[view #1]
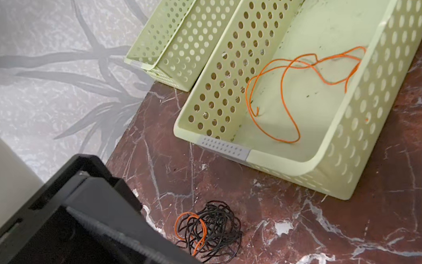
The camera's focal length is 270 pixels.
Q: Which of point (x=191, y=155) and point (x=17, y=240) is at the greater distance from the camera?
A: point (x=191, y=155)
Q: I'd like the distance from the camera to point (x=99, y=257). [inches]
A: 5.8
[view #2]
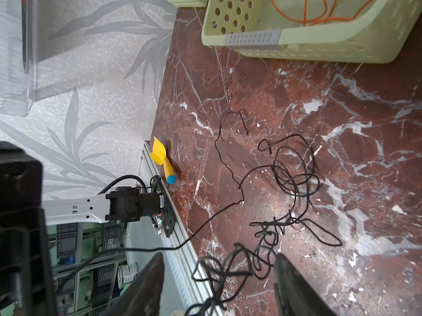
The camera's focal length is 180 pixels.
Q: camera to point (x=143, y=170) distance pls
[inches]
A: 29.8
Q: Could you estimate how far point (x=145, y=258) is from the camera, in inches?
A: 26.4
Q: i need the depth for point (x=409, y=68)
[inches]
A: 5.5
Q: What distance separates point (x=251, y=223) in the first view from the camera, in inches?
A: 11.4
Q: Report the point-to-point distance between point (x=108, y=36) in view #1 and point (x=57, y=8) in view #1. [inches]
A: 4.2
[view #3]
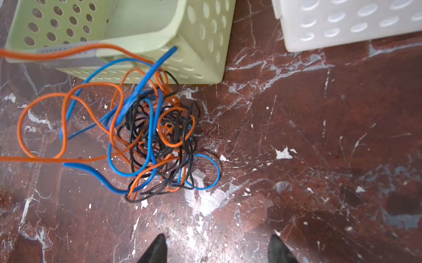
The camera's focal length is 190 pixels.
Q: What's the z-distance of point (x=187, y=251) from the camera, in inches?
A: 6.6
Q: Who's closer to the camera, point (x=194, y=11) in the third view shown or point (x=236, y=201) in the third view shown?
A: point (x=194, y=11) in the third view shown
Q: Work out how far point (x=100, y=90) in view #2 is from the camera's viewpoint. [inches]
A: 24.4
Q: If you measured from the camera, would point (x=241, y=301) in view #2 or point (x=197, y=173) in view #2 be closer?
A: point (x=241, y=301) in view #2
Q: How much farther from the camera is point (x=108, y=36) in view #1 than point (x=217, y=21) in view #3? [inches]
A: 22.7
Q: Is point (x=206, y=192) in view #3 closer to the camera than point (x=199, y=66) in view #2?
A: yes
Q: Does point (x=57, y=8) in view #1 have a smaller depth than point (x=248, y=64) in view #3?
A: no
